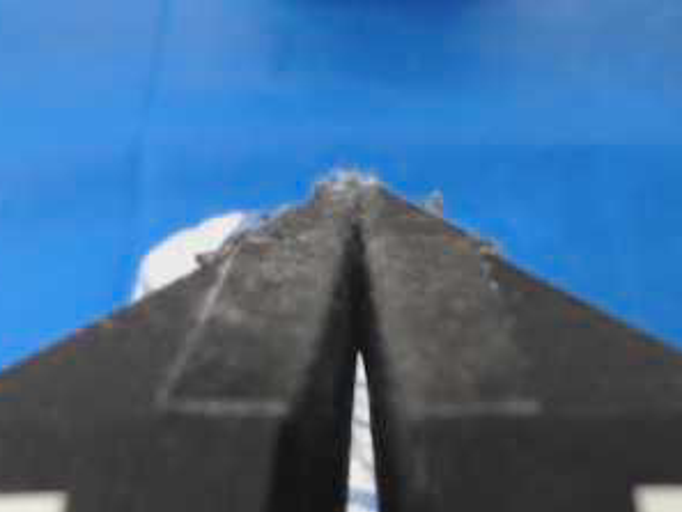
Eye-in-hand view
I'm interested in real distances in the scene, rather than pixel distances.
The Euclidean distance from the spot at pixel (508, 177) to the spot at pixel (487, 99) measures 0.061 metres.
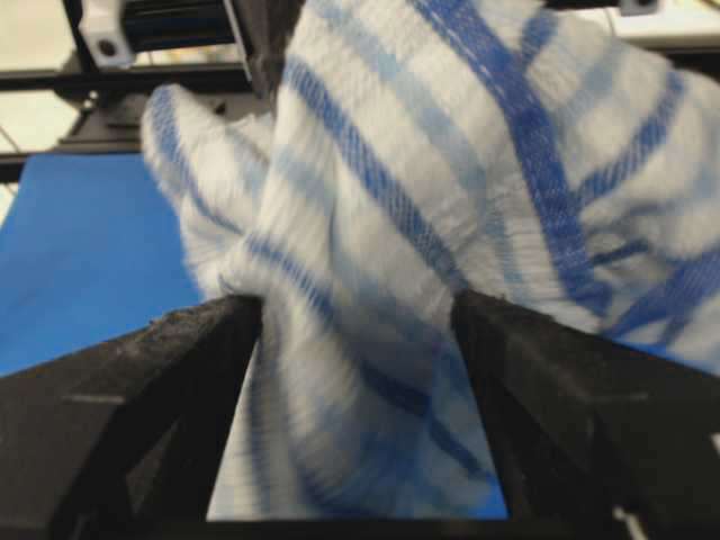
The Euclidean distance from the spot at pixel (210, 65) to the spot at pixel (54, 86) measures 0.190 metres.
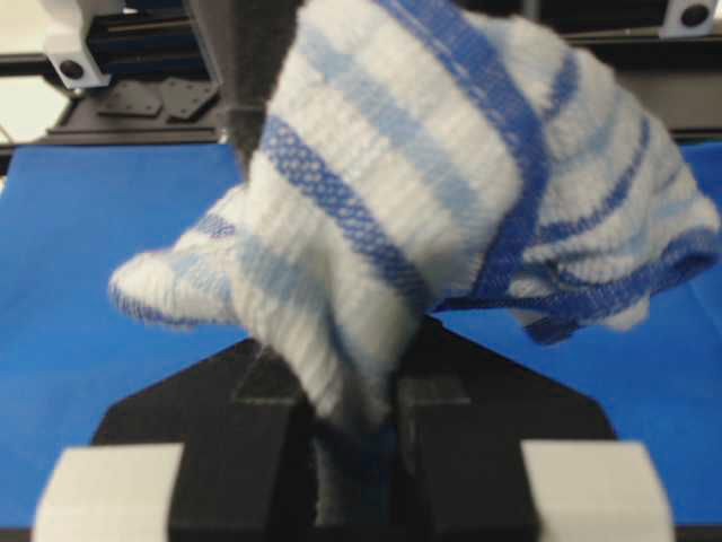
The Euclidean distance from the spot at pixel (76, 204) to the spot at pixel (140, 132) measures 0.132 metres.
